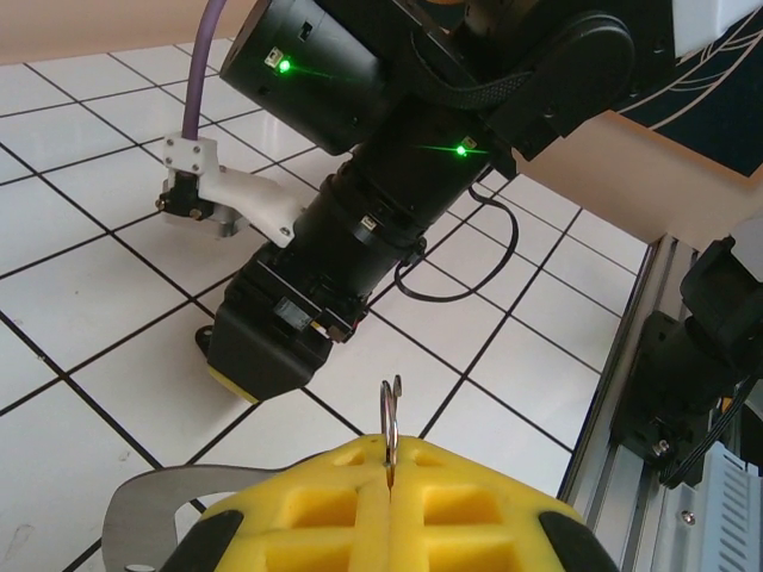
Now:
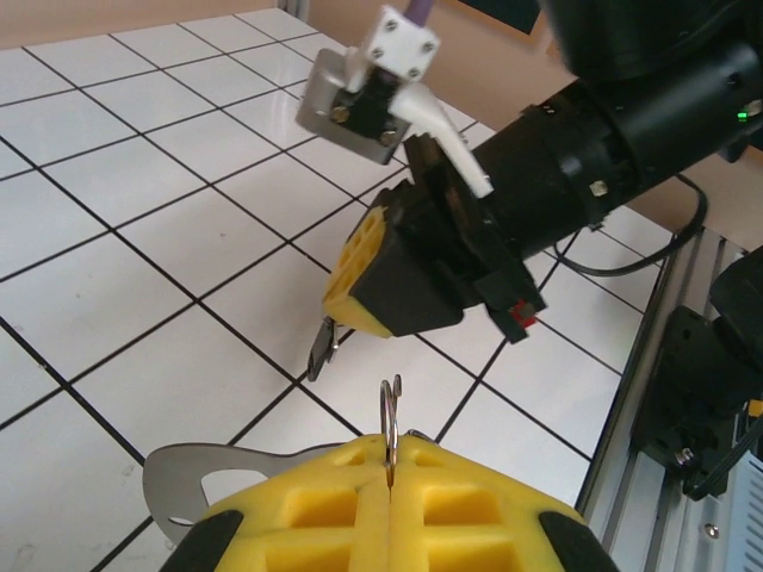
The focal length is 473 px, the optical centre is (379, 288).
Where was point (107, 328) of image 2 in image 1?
[105, 323]
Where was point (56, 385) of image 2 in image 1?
[54, 375]
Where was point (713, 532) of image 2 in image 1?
[689, 518]
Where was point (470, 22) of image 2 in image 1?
hidden
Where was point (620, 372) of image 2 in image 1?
[599, 371]
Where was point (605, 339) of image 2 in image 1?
[584, 341]
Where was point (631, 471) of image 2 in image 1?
[611, 463]
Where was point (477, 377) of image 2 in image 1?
[463, 374]
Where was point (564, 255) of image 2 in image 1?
[545, 263]
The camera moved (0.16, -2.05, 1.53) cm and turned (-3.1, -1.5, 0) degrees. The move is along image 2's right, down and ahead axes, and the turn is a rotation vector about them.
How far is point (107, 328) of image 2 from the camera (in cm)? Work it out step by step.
In image 1: (105, 323)
Lens distortion: small
With the camera's turn undone = (105, 323) rotated by (3.1, 1.5, 0) degrees = (122, 297)
Shift in y = 297 - 328 = -31 px
Pixels from centre = 297 - 288 = 9 px
Depth = (focal length × move down - pixels from centre × move ahead) / shift = (473 × (-2.05) - 9 × 1.53) / (-31) = (-969.65 - 13.77) / (-31) = -983.42 / (-31) = 31.7 cm
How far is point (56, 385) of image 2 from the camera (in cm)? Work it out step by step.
In image 1: (54, 375)
Lens distortion: small
With the camera's turn undone = (54, 375) rotated by (3.1, 1.5, 0) degrees = (75, 348)
Shift in y = 348 - 385 = -37 px
Pixels from centre = 348 - 288 = 60 px
Depth = (focal length × move down - pixels from centre × move ahead) / shift = (473 × (-2.05) - 60 × 1.53) / (-37) = (-969.65 - 91.8) / (-37) = -1061.45 / (-37) = 28.7 cm
